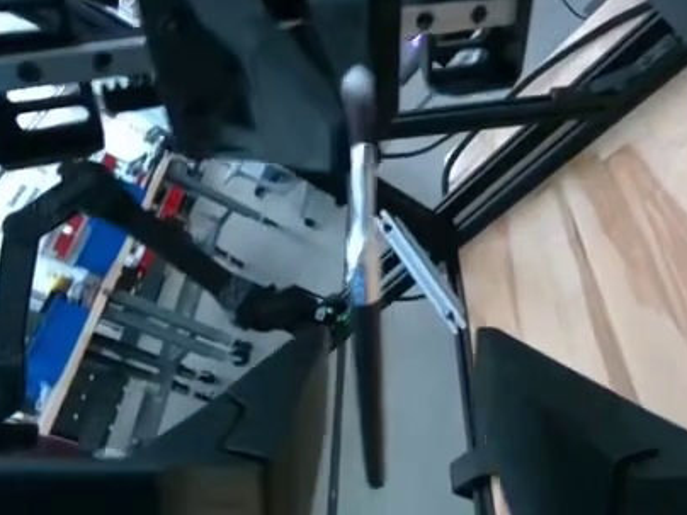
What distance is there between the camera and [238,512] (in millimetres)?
50

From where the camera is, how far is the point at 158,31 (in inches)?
5.80

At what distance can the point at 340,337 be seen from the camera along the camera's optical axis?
788mm

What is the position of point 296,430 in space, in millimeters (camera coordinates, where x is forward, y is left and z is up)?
(72, 6, -22)

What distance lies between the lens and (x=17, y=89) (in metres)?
0.16

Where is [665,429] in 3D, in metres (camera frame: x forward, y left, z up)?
(0.066, -0.039, -0.021)

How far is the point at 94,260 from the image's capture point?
3.46m

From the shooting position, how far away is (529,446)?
0.08 metres

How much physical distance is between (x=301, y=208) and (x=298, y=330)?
3.13m

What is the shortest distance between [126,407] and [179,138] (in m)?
3.69

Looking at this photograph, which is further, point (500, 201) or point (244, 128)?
point (500, 201)

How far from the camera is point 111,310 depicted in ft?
10.95

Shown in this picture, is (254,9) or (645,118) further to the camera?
(645,118)

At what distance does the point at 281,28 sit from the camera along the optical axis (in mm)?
133

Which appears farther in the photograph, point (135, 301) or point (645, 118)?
point (135, 301)

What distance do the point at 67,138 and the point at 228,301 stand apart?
556 millimetres

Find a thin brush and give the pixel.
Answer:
(359, 269)

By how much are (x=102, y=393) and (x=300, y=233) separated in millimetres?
1579
